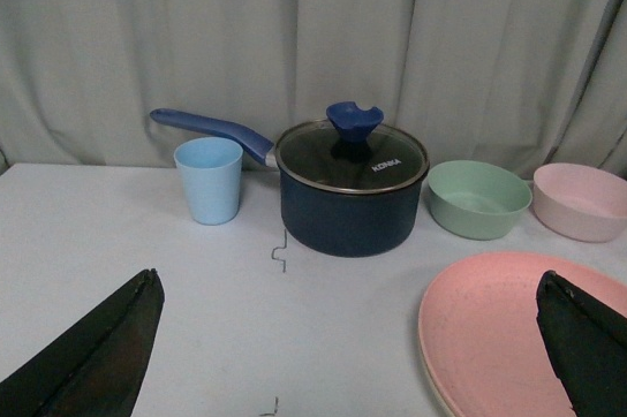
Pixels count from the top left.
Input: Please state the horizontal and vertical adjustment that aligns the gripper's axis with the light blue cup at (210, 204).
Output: 108 millimetres to the left; 217 millimetres down.
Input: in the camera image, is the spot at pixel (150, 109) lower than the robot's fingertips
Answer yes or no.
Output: No.
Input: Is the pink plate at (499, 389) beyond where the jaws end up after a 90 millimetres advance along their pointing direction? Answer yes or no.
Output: Yes.
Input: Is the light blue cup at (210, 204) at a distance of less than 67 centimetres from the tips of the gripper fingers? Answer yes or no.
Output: Yes.
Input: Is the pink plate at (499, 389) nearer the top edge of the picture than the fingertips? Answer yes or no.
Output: No.
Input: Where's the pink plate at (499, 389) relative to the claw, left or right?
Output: right
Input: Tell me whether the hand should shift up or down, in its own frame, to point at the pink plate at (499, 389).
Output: Down.
